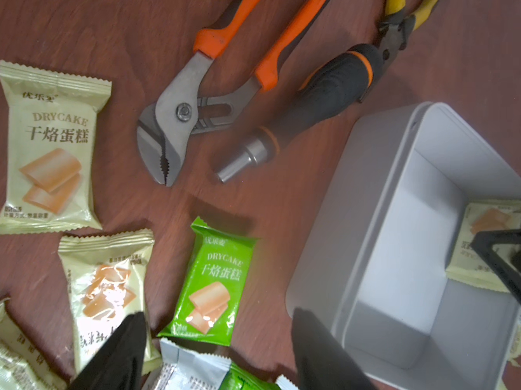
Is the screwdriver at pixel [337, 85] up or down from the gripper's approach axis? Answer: Up.
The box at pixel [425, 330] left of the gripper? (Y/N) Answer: N.
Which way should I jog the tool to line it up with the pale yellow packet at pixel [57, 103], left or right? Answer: Left.
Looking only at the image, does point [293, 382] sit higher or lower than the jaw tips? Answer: Lower.
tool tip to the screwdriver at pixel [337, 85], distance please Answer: About 0.162 m.
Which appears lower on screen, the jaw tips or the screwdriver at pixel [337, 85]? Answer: The jaw tips.
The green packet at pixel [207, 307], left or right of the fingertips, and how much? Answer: 0.010 m left.
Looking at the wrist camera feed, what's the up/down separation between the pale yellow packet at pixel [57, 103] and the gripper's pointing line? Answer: 0.054 m up.
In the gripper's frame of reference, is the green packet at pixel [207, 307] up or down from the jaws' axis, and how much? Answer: 0.066 m down.
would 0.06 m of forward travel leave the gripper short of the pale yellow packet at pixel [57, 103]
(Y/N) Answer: Y.
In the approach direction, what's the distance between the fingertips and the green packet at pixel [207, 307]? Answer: About 0.054 m.
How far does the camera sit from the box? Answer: About 0.263 m.
